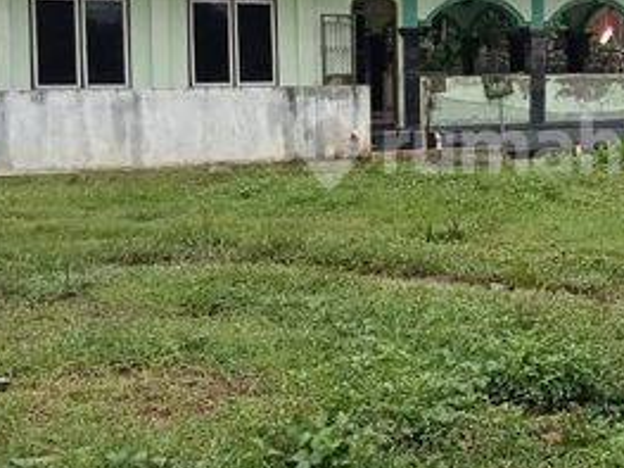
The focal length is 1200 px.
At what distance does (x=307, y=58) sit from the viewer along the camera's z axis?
63.9 ft

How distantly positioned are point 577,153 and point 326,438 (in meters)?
13.7

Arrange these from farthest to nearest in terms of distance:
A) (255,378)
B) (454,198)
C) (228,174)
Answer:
1. (228,174)
2. (454,198)
3. (255,378)

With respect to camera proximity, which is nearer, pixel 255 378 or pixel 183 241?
pixel 255 378

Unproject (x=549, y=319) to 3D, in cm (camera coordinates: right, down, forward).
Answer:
(131, 48, 659)

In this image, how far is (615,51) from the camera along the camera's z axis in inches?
1107

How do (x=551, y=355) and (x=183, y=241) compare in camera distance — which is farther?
(x=183, y=241)

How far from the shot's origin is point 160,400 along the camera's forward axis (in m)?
5.64

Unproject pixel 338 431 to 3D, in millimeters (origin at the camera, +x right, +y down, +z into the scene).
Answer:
(106, 736, 4613)

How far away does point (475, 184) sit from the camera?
44.0 ft

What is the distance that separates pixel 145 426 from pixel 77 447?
1.18 ft

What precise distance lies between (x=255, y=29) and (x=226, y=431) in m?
14.8

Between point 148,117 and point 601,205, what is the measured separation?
7.72 metres

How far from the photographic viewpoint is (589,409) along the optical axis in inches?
197

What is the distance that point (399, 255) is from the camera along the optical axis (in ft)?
29.7

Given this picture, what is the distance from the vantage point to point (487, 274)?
8348 mm

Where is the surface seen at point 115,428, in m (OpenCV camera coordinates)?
(-0.78, 0.79, 5.17)

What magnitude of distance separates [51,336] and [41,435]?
1869 mm

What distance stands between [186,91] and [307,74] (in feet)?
8.65

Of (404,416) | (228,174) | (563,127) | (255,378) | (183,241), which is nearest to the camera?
(404,416)

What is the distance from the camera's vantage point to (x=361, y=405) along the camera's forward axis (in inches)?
194

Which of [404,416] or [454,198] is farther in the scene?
[454,198]

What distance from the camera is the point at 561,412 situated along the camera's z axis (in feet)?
16.5
